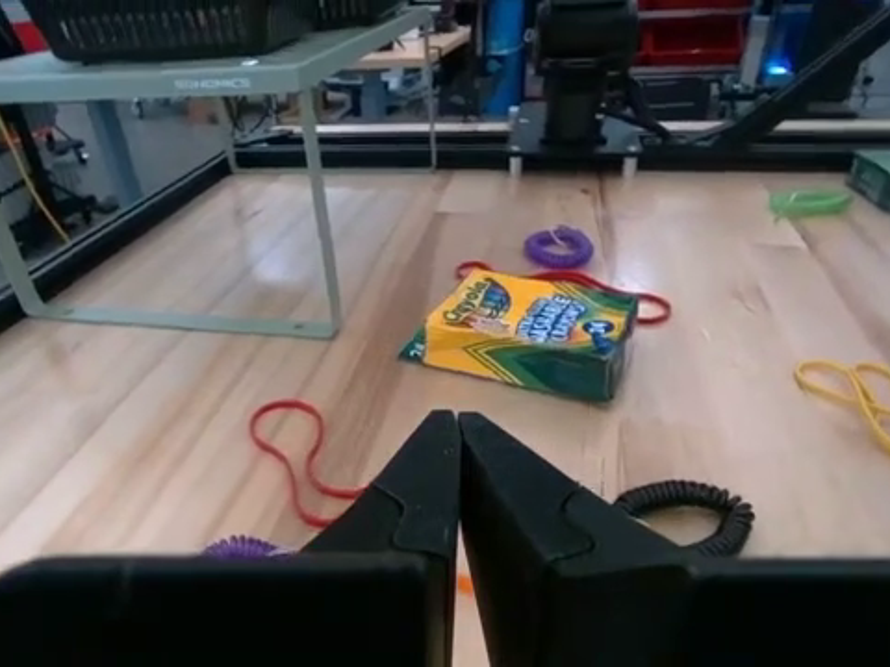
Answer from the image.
1. Looking at the yellow-green crayon box, how wide is it? Answer in cm. Format: JSON
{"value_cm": 10.2}
2. please estimate depth for the yellow-green crayon box
Answer in cm. Format: JSON
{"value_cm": 30.8}
3. Quick one: the purple coil at (x=566, y=238) or the black basket at (x=99, y=30), which is farther out from the camera? Format: JSON
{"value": "purple coil"}
4. the depth at the grey-green stand? Answer in cm. Format: JSON
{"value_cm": 31.1}
